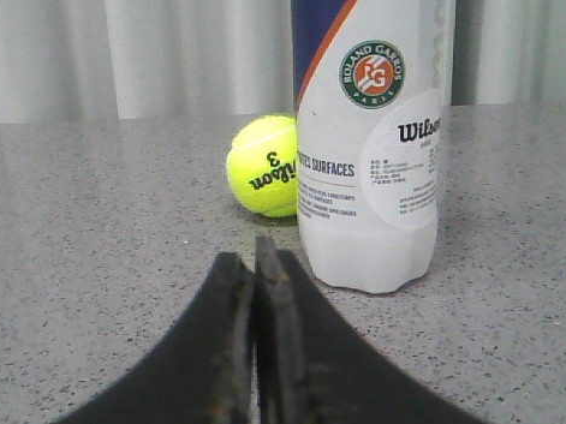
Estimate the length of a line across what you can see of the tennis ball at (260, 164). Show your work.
Actual span ≈ 6.4 cm
Edges: (260, 118), (262, 215)
Apparent span = √((262 − 260)² + (215 − 118)²) = 97 px
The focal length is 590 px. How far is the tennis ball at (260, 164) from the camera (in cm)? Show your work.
Depth = focal length × actual span ÷ apparent span = 590 × 6.4 ÷ 97 = 38.9 cm
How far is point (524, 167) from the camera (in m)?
0.463
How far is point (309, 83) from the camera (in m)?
0.277
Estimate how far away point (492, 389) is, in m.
0.235
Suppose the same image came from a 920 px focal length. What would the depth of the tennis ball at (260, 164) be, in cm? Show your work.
Depth = focal length × actual span ÷ apparent span = 920 × 6.4 ÷ 97 = 60.7 cm
